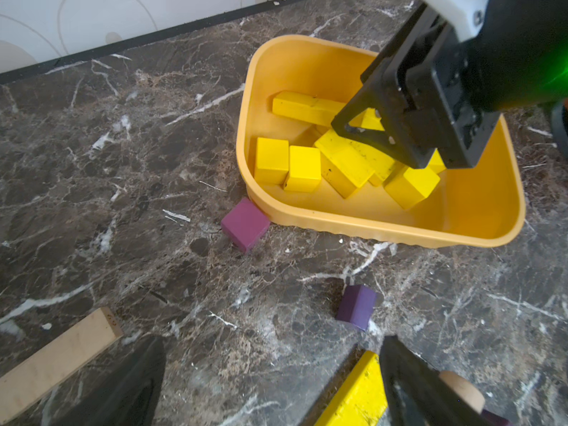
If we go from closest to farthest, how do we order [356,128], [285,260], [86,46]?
[356,128], [285,260], [86,46]

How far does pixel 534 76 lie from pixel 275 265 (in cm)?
19.0

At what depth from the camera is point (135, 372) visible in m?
0.073

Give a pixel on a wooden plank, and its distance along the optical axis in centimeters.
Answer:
(53, 364), 15.6 centimeters

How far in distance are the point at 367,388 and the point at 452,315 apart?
113mm

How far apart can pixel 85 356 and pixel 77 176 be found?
0.141 meters

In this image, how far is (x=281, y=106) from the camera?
9.56 inches

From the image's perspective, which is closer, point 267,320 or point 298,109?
point 267,320

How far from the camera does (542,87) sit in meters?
0.111

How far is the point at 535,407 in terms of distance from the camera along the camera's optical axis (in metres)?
0.230

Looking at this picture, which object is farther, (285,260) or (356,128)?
(285,260)

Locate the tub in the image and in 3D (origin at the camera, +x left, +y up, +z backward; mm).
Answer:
(396,229), at (-80, -11, -178)

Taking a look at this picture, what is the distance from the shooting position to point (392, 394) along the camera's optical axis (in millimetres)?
89

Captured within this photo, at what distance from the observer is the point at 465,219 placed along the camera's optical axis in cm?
25.0

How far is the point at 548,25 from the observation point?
0.101m

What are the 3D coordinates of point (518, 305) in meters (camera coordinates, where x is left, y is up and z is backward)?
(-0.238, -0.088, -0.257)

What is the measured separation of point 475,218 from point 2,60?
0.500 m

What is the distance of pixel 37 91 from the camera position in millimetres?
223

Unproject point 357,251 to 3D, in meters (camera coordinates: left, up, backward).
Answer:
(-0.071, -0.035, -0.240)
